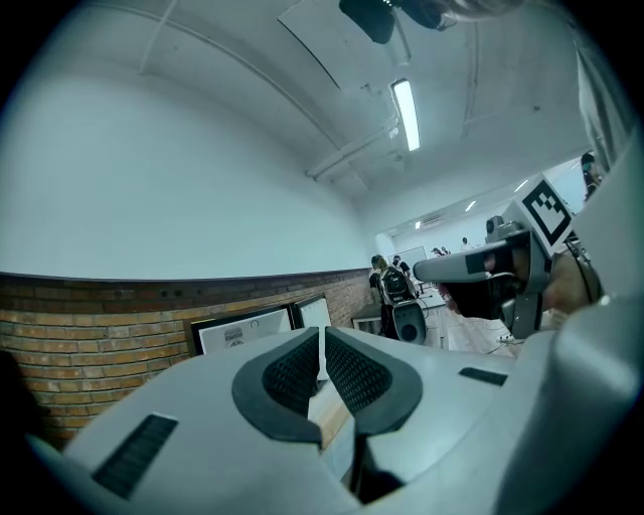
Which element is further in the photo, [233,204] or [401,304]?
[401,304]

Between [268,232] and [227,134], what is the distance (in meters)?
0.93

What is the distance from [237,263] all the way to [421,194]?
3293 mm

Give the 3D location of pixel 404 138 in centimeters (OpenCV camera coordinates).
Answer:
(114.6, -162.2, 166.0)

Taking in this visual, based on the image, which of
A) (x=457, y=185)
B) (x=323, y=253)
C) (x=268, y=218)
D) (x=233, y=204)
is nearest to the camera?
(x=233, y=204)

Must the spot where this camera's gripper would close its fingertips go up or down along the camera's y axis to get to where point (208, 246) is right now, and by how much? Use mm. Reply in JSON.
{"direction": "up", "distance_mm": 93}

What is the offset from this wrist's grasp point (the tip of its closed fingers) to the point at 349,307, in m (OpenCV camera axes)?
(0.380, 0.685, 1.923)

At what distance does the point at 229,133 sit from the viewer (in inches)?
38.04

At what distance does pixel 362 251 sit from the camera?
2.79 metres

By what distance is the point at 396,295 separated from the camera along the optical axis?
1353 millimetres

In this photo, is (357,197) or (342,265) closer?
(342,265)

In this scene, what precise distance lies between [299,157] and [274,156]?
55.7cm

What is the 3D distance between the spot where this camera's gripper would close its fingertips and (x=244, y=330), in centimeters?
73.6

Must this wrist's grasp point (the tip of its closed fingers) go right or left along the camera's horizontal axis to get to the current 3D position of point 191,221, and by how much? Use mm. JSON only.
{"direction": "left", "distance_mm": 690}

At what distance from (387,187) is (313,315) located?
10.317ft

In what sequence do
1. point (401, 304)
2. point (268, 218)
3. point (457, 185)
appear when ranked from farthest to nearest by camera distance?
point (457, 185) → point (401, 304) → point (268, 218)

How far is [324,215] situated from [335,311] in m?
1.20

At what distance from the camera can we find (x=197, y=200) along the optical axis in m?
0.69

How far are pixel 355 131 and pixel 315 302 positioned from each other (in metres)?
2.27

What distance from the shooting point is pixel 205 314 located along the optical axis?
27.17 inches

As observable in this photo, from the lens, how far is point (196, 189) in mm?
694

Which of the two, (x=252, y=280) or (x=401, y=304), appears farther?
(x=401, y=304)

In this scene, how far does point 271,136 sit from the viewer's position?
4.736ft

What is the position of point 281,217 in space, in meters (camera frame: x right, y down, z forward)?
(-0.343, -0.312, 1.246)

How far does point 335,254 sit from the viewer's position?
1.87 m

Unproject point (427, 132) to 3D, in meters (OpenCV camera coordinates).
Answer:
(1.731, -2.013, 1.790)

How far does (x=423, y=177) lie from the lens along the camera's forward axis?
2552mm
